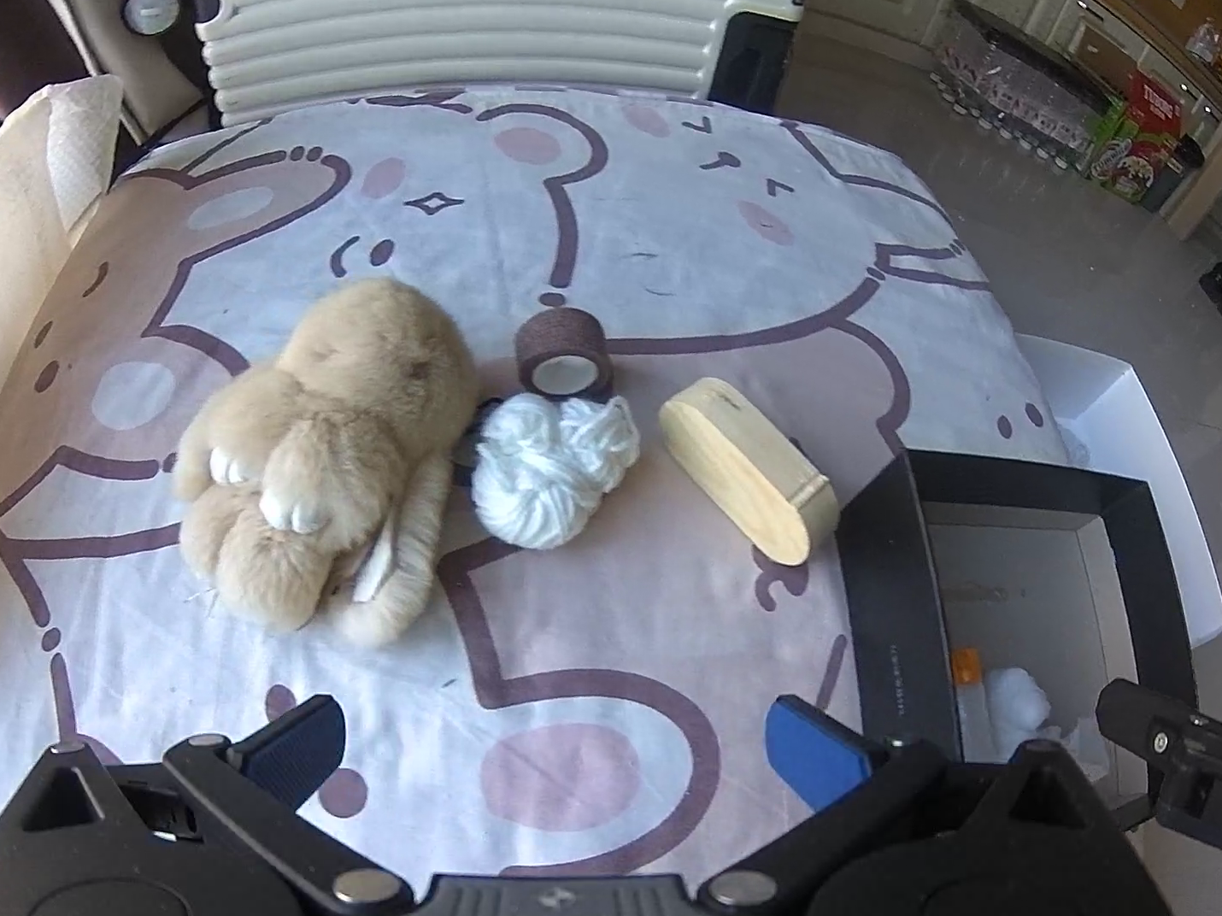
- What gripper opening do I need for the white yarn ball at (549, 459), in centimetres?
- 6.2 cm
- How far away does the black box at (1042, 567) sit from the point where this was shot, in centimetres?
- 29.3 cm
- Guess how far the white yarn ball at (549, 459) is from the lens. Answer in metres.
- 0.251 m
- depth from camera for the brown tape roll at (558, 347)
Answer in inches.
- 10.6 in
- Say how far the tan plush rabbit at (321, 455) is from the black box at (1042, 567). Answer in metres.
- 0.379 m
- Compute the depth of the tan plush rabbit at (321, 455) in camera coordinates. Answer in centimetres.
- 21.4 cm
